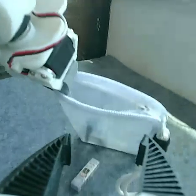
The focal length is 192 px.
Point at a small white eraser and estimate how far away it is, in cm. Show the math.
Location: (85, 173)
Opposite edges: (73, 188), (95, 159)
Size in pixels = √((95 − 73)² + (188 − 159)²) = 36 px
Real size ≈ 6.0 cm
Distance = focal length × real size / size in pixels = 192 × 6.0 / 36 = 32.0 cm
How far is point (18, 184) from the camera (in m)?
0.083
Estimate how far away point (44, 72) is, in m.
0.183
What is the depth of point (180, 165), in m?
0.332
